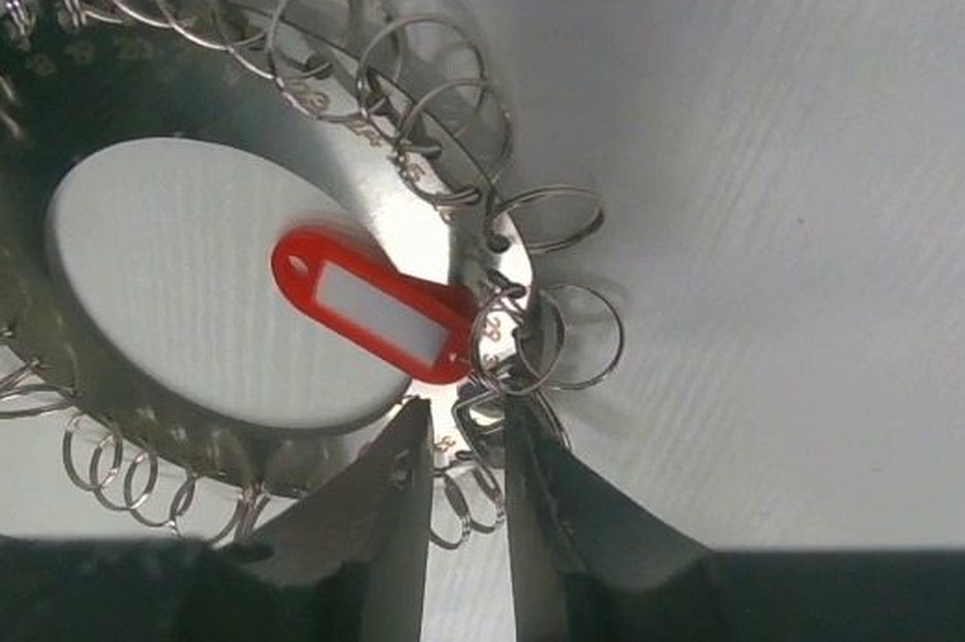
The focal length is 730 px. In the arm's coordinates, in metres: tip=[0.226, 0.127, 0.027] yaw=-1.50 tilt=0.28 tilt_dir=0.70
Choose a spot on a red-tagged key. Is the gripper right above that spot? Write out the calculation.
Red-tagged key: pixel (407, 320)
Spot straight below the gripper: (476, 372)
Offset right in the picture ≈ -0.014 m
Offset up in the picture ≈ 0.012 m
Picture right, in the arm's axes = (cos(yaw), sin(yaw)) = (cos(-1.50), sin(-1.50)) = (0.071, -0.997)
Picture up, in the arm's axes = (-sin(yaw), cos(yaw)) = (0.997, 0.071)
Move = offset right × picture right + offset up × picture up = -0.014 × (0.071, -0.997) + 0.012 × (0.997, 0.071) = (0.011, 0.015) m
Target = tip + move = (0.226, 0.127) + (0.011, 0.015) = (0.237, 0.142) m
Length of the move = √(0.011² + 0.015²) = 0.019 m
Lined up (within 0.02 m)? 0.019 < 0.02, so yes
